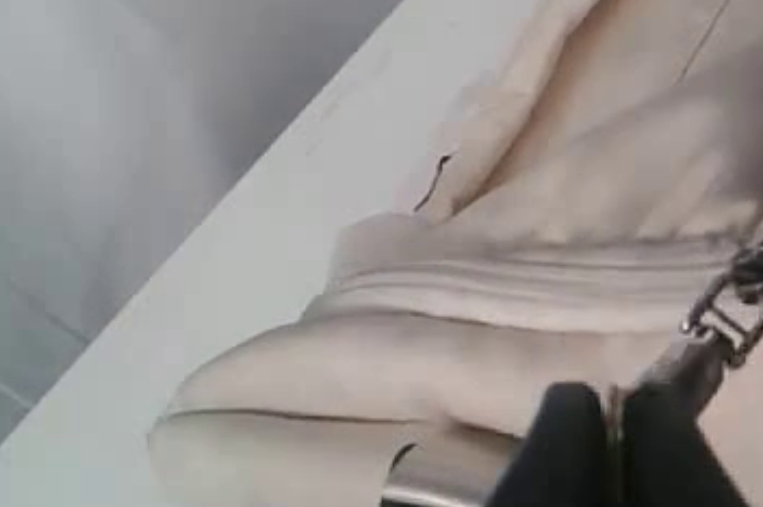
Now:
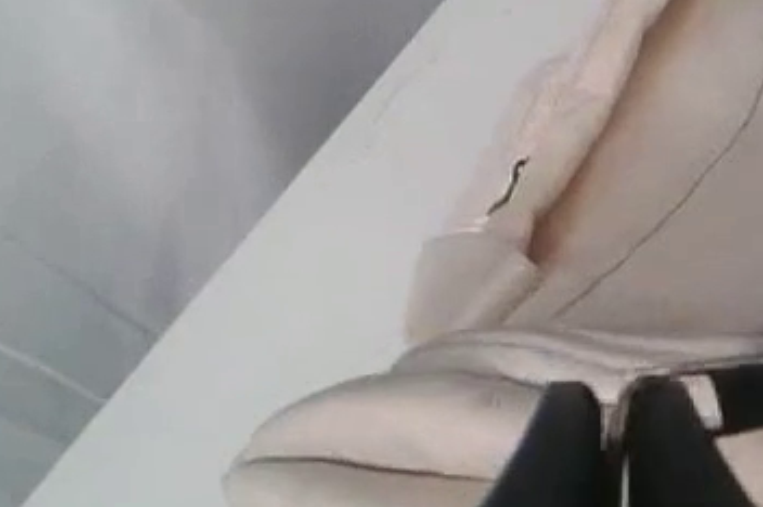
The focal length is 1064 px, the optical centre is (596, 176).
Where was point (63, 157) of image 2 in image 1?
[5, 161]
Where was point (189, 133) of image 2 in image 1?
[132, 141]
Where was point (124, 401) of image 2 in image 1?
[58, 405]
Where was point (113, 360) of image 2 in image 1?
[49, 367]
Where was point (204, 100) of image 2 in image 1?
[148, 109]
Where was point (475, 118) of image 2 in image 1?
[415, 127]
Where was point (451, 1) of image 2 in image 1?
[397, 18]
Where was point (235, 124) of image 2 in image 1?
[178, 134]
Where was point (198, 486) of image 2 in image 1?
[128, 483]
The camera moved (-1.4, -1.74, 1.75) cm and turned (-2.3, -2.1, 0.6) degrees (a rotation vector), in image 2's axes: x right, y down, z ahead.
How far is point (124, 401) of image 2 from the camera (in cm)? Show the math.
In image 1: (58, 405)
Lens distortion: small
Without the rotation = (58, 405) rotated by (2.3, 2.1, -0.6) degrees = (112, 362)
Shift in y = 362 - 401 = -39 px
Pixels from centre = 362 - 176 = 186 px
Depth = (focal length × move down - pixels from centre × move ahead) / shift = (1064 × (-1.74) - 186 × 1.75) / (-39) = (-1851.36 - 325.5) / (-39) = -2176.86 / (-39) = 55.8 cm
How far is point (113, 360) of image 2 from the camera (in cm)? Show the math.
In image 1: (49, 367)
Lens distortion: small
Without the rotation = (49, 367) rotated by (2.3, 2.1, -0.6) degrees = (102, 326)
Shift in y = 326 - 360 = -34 px
Pixels from centre = 326 - 176 = 150 px
Depth = (focal length × move down - pixels from centre × move ahead) / shift = (1064 × (-1.74) - 150 × 1.75) / (-34) = (-1851.36 - 262.5) / (-34) = -2113.86 / (-34) = 62.2 cm
